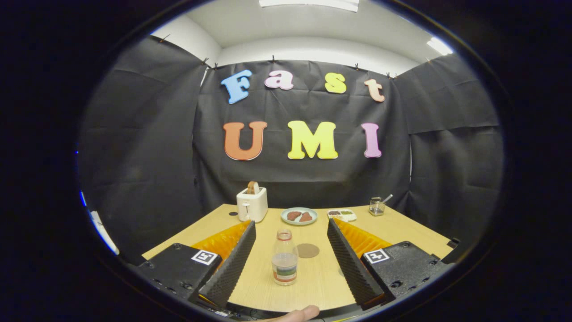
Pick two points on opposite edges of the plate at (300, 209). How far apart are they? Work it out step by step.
Physical size ≈ 20.2 cm
Opposite edges: (280, 216), (317, 216)
Apparent size = 317 - 280 = 37 px
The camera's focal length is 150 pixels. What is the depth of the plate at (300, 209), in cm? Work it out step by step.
Distance from the camera = focal length * physical size / apparent size = 150 * 20.2 / 37 = 81.9 cm
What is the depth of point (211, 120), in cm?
94.6
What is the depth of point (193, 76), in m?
0.80
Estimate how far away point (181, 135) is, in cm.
80.7
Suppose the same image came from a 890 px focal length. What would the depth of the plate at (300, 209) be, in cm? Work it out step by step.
Distance from the camera = focal length * physical size / apparent size = 890 * 20.2 / 37 = 485.9 cm
